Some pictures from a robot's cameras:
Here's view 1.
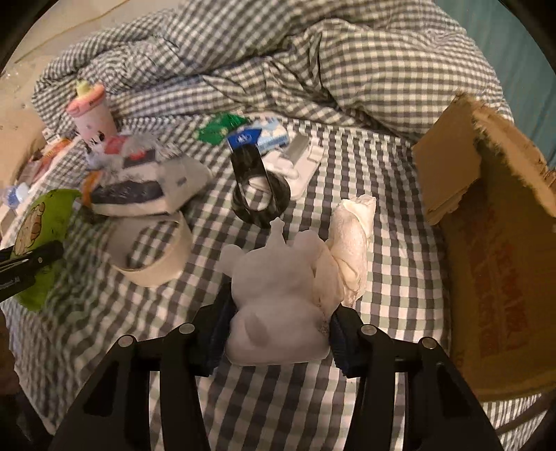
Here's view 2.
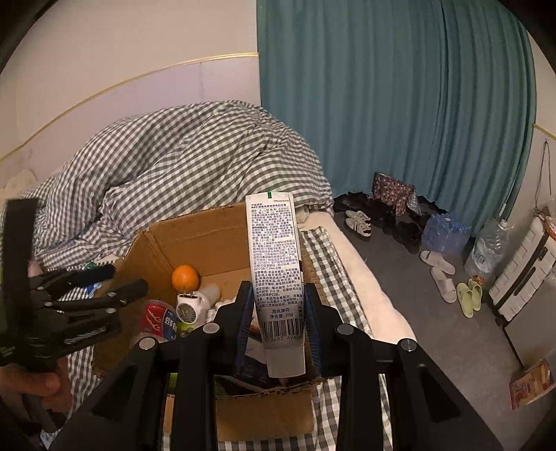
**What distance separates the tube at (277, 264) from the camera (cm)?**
11.9

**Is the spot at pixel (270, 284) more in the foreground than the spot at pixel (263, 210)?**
yes

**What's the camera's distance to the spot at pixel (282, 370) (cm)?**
11.2

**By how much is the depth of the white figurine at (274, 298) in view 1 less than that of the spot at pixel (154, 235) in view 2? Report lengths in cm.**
24.0

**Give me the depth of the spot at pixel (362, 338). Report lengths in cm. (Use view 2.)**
6.6

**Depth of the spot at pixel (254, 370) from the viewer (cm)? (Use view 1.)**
13.5

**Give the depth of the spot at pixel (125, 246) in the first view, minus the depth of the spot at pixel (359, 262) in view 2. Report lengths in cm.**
-22.5

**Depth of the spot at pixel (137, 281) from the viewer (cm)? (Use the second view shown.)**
16.6

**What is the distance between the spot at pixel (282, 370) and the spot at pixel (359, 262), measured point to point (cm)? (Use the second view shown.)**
34.1

